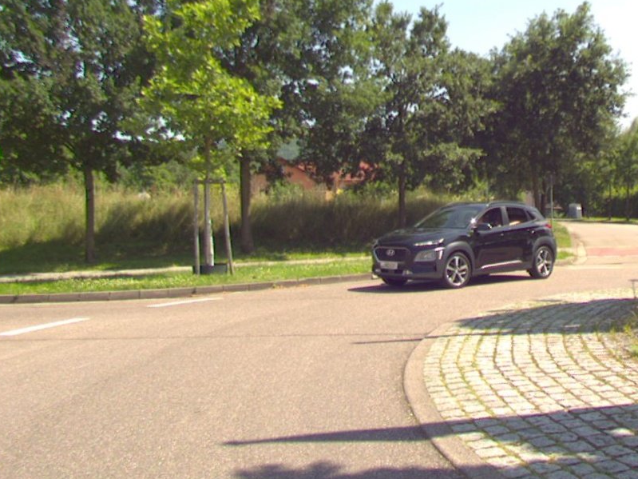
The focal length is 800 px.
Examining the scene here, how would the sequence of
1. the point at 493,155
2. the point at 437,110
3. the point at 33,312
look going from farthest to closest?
the point at 493,155
the point at 437,110
the point at 33,312

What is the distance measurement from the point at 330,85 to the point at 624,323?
2098 cm

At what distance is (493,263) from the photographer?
1452cm

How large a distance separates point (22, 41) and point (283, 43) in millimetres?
7288

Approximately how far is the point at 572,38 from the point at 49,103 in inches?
744

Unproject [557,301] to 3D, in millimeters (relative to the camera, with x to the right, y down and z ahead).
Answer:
(3479, 894, 11321)

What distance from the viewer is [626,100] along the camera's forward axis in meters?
31.9

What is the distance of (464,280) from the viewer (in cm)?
1417

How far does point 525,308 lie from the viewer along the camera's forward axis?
10418 millimetres

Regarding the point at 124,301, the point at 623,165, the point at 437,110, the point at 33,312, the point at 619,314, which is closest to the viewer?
the point at 619,314

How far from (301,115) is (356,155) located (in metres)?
2.94

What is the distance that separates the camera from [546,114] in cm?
3027

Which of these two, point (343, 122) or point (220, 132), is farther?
point (343, 122)

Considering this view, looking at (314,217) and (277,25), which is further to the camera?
(314,217)

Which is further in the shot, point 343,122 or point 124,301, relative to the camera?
point 343,122

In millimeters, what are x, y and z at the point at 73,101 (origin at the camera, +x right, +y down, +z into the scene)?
(-6654, -3700, 22834)

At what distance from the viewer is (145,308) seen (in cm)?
1373

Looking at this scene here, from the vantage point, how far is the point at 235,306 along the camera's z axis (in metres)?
13.3

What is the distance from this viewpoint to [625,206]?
7612 centimetres

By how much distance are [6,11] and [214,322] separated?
20388 mm

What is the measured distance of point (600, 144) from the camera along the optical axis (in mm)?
32428

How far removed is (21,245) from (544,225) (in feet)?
65.5

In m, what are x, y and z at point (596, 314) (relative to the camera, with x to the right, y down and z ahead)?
(3.43, 0.91, 9.58)
